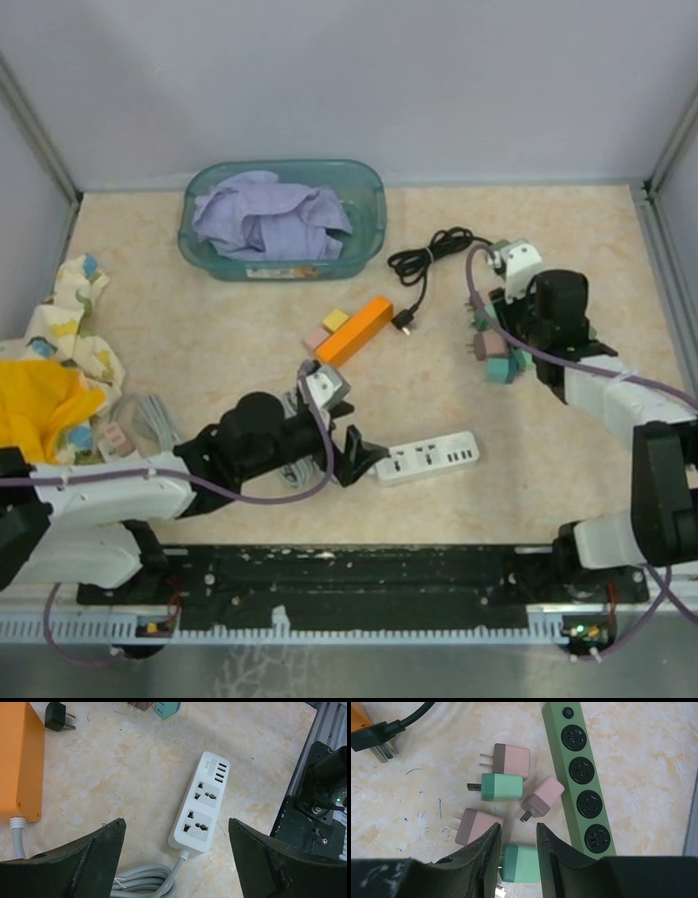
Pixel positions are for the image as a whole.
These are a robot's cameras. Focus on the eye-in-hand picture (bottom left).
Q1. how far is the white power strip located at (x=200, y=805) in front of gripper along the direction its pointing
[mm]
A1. About 66mm.

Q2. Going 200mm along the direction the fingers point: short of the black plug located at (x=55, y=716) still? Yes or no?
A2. No

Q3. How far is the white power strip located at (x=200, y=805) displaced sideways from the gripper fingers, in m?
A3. Looks like 0.033m right.

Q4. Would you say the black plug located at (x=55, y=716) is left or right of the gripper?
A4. Pretty sure it's left.

